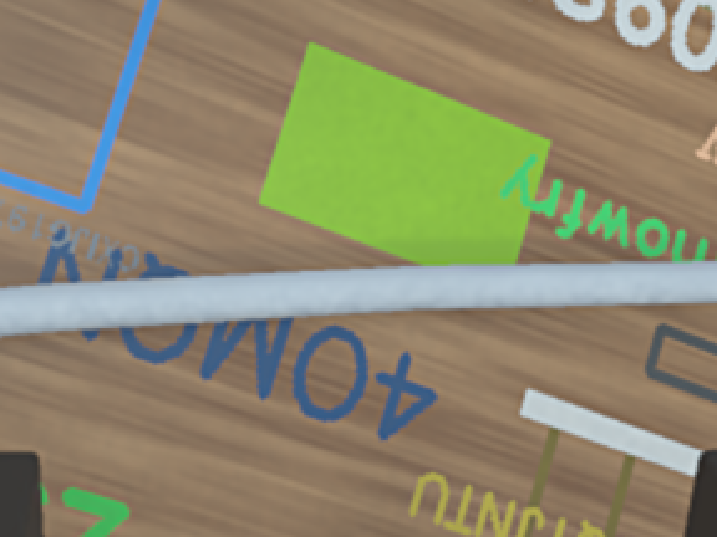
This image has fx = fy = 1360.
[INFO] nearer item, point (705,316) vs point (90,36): Point (90,36).
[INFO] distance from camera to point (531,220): 7.3 inches.
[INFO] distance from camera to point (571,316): 7.4 inches.
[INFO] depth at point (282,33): 6.9 inches.
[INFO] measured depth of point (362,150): 7.0 inches.
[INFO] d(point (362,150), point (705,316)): 2.2 inches.
